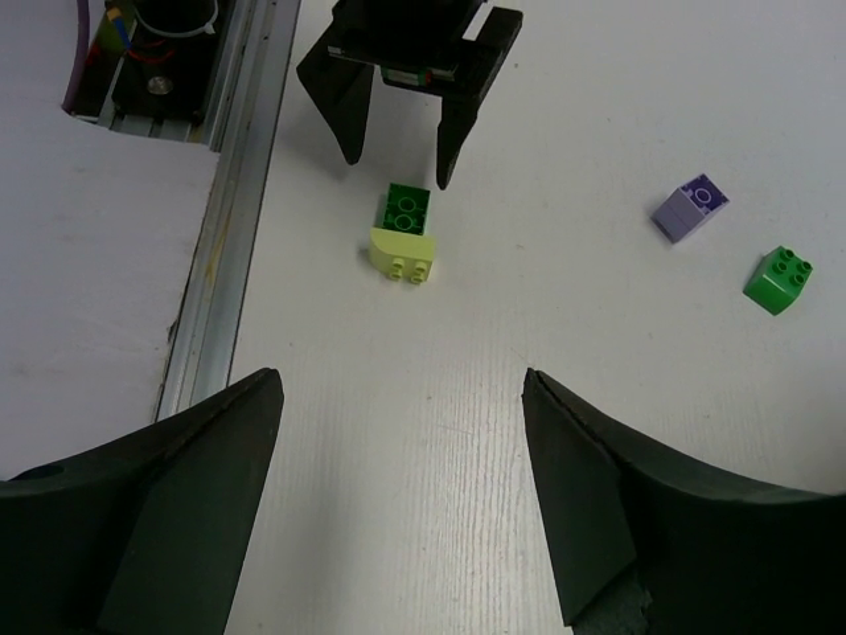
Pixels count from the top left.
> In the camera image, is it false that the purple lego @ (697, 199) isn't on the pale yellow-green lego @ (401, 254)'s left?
no
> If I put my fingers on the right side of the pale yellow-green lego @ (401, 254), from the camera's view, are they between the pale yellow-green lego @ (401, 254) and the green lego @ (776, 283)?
yes
